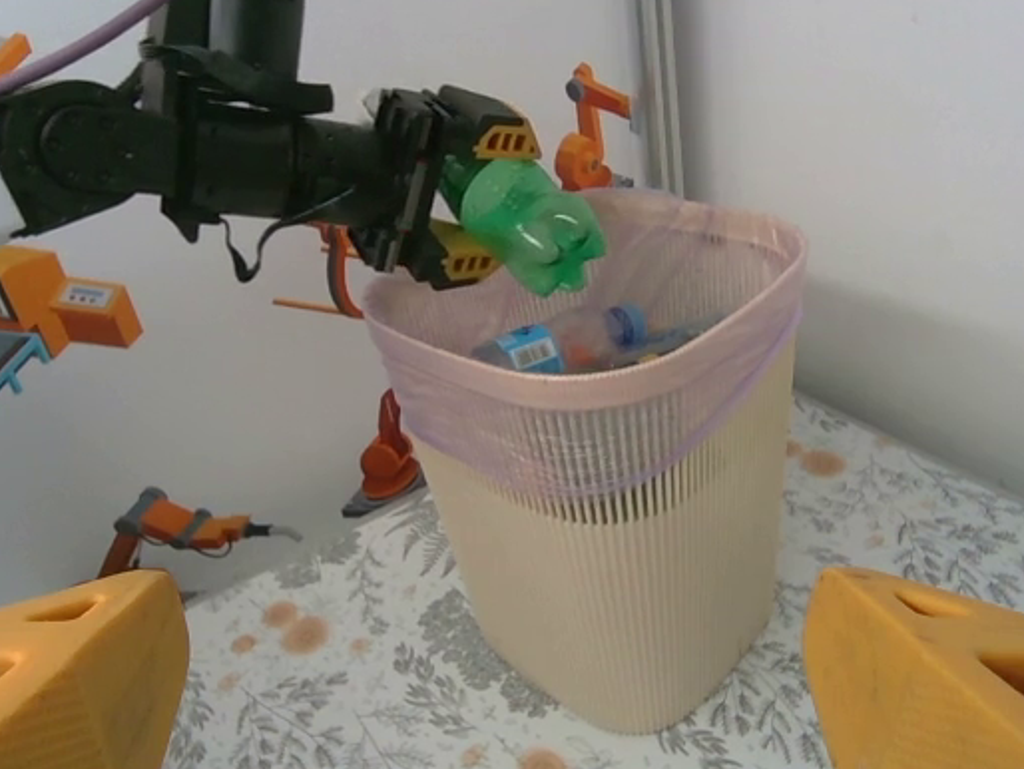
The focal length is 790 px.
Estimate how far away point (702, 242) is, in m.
0.577
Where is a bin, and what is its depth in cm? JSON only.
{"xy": [648, 524], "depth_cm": 43.3}
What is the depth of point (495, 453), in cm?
44.7
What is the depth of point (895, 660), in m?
0.074
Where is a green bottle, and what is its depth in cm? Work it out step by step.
Pixel: (532, 230)
Edge pixels: (476, 168), (582, 270)
Span in pixels = sqrt((582 - 476)^2 + (270 - 168)^2) = 147 px
True span ≈ 8.5 cm
Distance from the camera = focal length * true span / span in pixels = 790 * 8.5 / 147 = 45.7 cm
